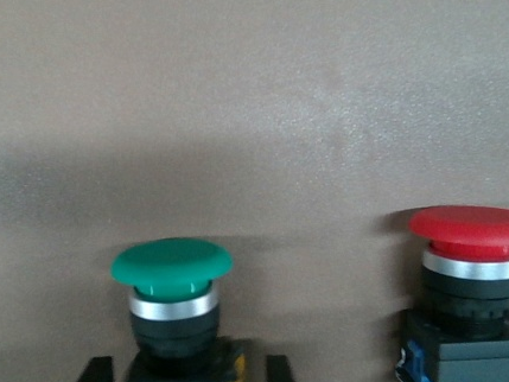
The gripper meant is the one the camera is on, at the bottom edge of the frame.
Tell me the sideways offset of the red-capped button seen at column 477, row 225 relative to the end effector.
Right by 89mm

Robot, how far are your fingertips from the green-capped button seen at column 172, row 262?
49mm

